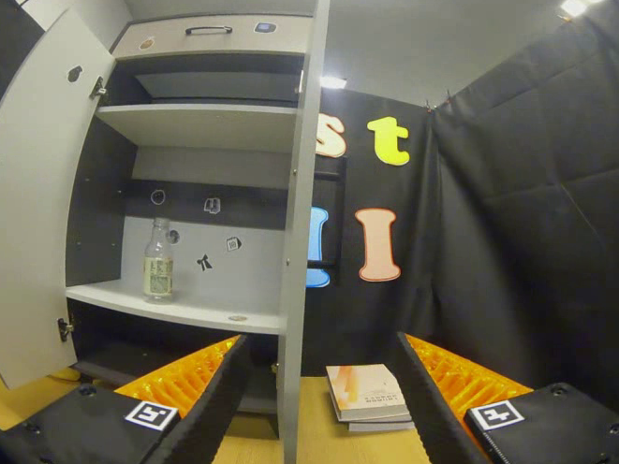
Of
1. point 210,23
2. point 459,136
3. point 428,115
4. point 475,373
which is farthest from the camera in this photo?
point 428,115

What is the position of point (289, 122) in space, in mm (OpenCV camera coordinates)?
(-46, -281, 633)

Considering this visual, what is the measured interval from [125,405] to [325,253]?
3.123 ft

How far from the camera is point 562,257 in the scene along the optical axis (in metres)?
0.610

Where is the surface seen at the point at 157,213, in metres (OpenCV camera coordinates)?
(-0.436, -0.053, 0.779)

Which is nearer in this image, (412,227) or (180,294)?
(180,294)

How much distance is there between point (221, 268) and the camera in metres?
0.807

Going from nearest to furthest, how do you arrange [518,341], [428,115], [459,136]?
[518,341]
[459,136]
[428,115]

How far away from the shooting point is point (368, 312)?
1.066 m

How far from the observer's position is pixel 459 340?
0.942m

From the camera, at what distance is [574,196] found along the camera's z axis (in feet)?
1.889

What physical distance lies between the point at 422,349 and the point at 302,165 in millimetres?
207

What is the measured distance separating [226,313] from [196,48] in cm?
68.5

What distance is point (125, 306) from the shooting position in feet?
1.585

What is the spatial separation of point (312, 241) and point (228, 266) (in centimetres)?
30.5

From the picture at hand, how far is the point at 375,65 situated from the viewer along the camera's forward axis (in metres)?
1.291

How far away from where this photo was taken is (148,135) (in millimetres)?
694

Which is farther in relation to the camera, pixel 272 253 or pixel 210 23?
pixel 272 253

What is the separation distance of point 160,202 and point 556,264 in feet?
3.780

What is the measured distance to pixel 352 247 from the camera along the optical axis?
1071 millimetres

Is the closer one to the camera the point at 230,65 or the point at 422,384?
the point at 422,384

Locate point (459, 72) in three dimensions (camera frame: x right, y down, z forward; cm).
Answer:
(81.5, -97.6, 125.8)

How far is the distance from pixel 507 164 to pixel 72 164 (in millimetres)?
1233
